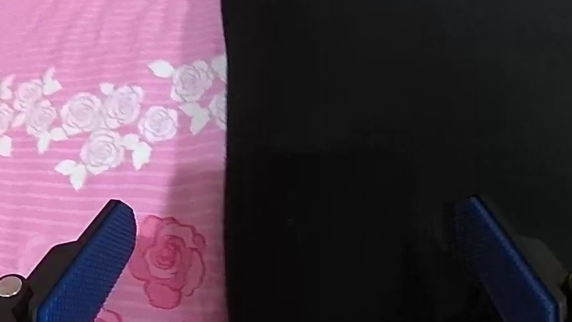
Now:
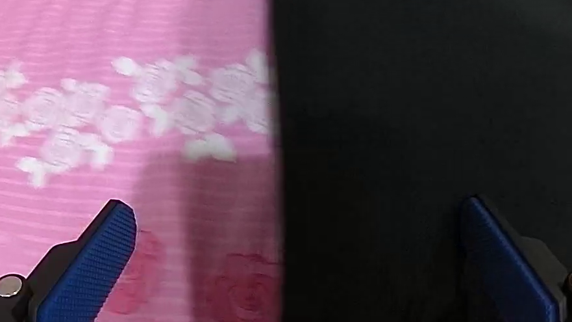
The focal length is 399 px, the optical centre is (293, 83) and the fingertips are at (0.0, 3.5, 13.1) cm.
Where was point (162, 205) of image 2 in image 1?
[203, 199]
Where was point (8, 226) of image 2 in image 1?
[47, 227]
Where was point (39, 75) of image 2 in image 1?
[74, 81]
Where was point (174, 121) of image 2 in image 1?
[213, 118]
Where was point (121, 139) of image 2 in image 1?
[161, 138]
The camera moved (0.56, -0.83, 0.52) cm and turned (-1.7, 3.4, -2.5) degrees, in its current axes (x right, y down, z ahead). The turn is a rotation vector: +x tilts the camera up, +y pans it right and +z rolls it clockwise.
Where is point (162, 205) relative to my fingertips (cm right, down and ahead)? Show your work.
Same point in image 1: (203, 199)
Lens distortion: too large to triangulate
Depth ≈ 15.2 cm
Right of the camera ≈ -5.4 cm
Down from the camera ≈ 5.0 cm
From the fingertips = (right, down, depth) − fingertips = (-5.4, 5.0, 15.2) − (0.0, 3.5, 13.1) = (-5.4, 1.5, 2.1) cm
Between the fingers? no
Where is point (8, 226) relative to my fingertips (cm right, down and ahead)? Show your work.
Same point in image 1: (47, 227)
Lens distortion: too large to triangulate
Depth ≈ 13.9 cm
Right of the camera ≈ -13.0 cm
Down from the camera ≈ 6.5 cm
From the fingertips = (right, down, depth) − fingertips = (-13.0, 6.5, 13.9) − (0.0, 3.5, 13.1) = (-13.0, 3.0, 0.8) cm
Between the fingers? no
